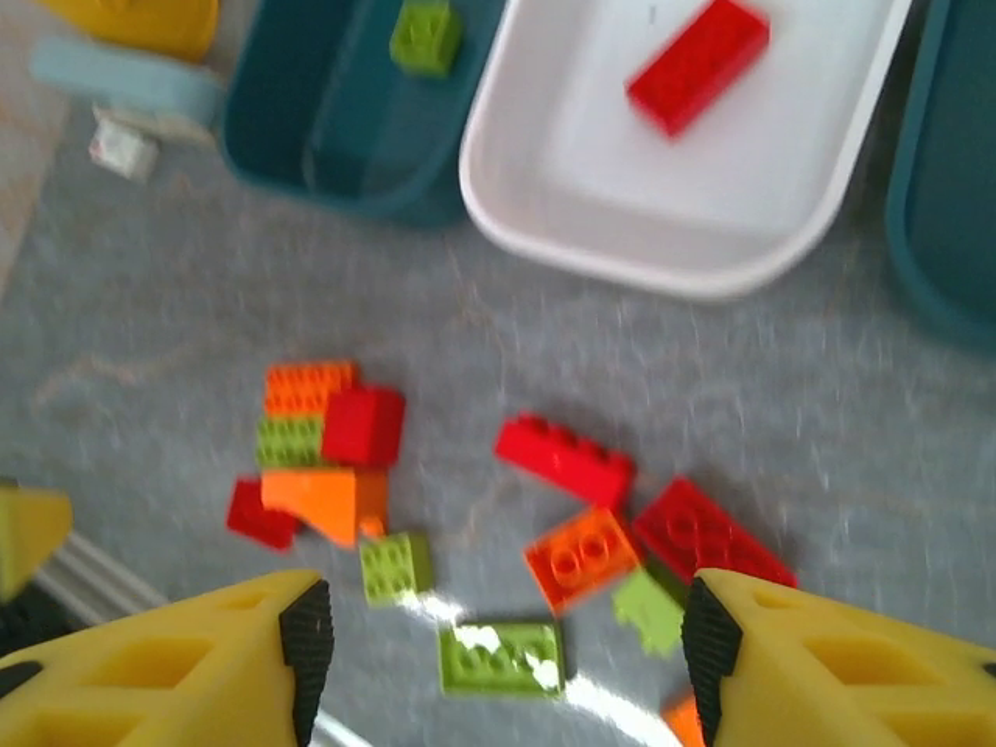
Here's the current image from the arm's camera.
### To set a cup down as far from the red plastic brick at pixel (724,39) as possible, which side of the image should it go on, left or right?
Left

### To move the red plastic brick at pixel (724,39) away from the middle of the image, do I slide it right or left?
Right

